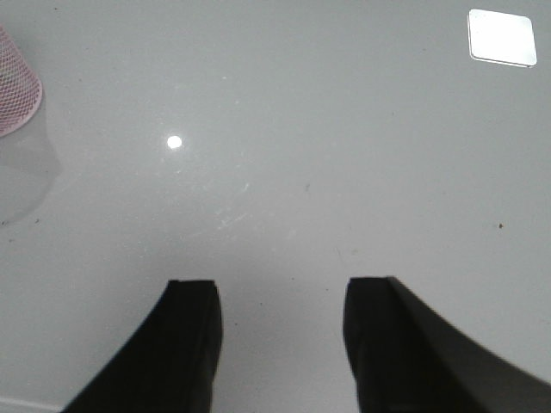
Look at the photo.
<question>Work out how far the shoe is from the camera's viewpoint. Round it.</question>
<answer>There isn't a shoe in this view.</answer>
<question>Camera-to-pixel <91, 194> range? Round it.</question>
<answer>Approximately 13 inches.</answer>
<question>Distance from camera to the holder: does it exceed 20 inches?</question>
<answer>No.</answer>
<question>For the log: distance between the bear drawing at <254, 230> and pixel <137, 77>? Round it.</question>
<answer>I don't see the bear drawing anywhere in the frame.</answer>
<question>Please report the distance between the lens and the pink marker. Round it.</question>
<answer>The camera can't see the pink marker from here.</answer>
<question>Would pixel <378, 84> be more than 30 inches from the camera in this shot?</question>
<answer>No.</answer>
